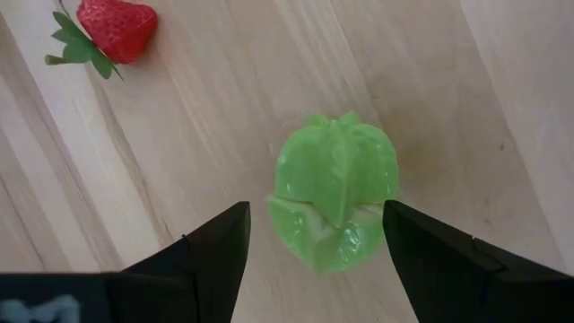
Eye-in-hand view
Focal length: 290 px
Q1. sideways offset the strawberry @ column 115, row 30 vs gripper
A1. 9.5 centimeters left, approximately.

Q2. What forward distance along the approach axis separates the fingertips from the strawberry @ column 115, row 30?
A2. 5.8 centimeters along the approach axis.

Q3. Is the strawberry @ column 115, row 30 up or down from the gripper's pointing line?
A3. Move up.

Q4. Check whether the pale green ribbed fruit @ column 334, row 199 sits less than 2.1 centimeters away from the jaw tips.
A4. Yes

